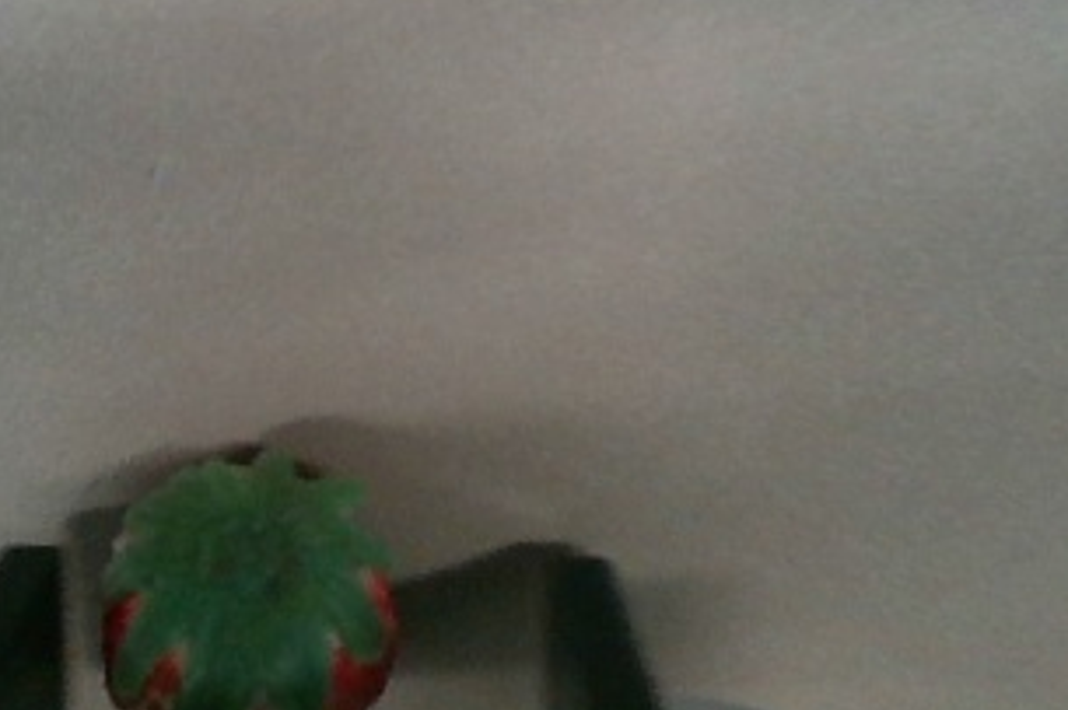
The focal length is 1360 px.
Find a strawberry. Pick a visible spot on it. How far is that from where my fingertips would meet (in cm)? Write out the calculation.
Where the fingertips would meet: at (304, 671), depth ~ 16.4 cm
Strawberry: at (250, 596), depth ~ 13.2 cm
Ahead = object depth - fingertip depth = 13.2 - 16.4 = -3.2 cm
Right of the fingertips ~ -0.3 cm
Down from the fingertips ~ -1.9 cm
Distance = sqrt(ahead**2 + right**2 + down**2) = sqrt((-3.2)**2 + (-0.3)**2 + (-1.9)**2) = 3.7 cm
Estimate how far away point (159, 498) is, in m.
0.142
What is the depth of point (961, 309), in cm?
14.6
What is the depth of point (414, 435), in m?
0.152
